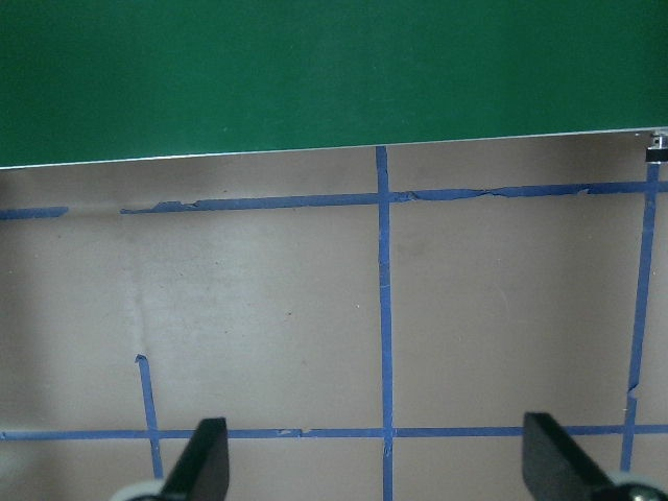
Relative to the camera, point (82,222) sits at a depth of 46.8 centimeters.
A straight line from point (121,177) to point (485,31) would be 33.9 centimeters long.
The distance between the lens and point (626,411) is 47.7 centimeters.
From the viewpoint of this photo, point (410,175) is 44.2 centimeters away.
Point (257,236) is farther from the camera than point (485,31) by 11.5 centimeters.
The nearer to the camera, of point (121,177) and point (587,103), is point (587,103).
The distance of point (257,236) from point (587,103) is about 29.5 centimeters.
